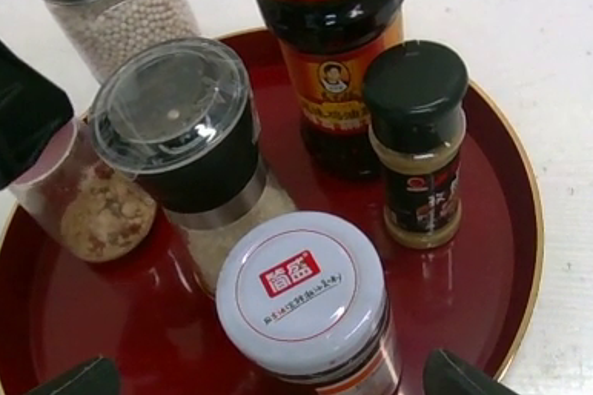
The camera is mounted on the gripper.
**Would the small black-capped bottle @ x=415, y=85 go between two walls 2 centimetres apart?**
No.

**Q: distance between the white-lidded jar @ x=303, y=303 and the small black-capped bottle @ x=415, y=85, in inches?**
3.8 inches.

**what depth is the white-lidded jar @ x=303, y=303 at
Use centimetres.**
21.3 centimetres.

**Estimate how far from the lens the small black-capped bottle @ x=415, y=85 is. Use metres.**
0.231 metres.

